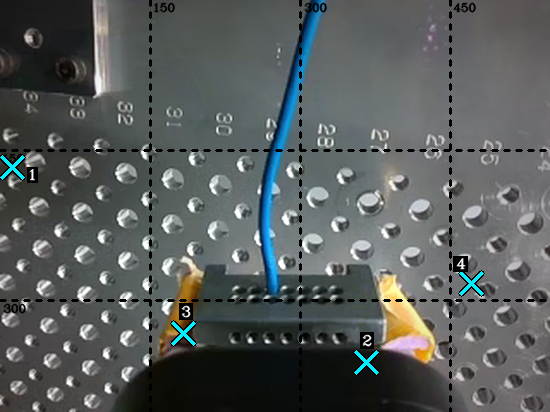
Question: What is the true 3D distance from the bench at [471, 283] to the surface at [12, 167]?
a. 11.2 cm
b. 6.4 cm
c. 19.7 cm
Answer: c.

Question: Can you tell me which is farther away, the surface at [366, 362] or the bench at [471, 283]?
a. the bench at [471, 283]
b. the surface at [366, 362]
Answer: a.

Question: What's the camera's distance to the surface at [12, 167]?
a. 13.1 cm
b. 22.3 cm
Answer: b.

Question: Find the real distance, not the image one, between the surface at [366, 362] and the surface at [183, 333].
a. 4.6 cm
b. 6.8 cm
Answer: a.

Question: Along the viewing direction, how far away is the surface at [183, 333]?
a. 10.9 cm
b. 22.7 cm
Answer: a.

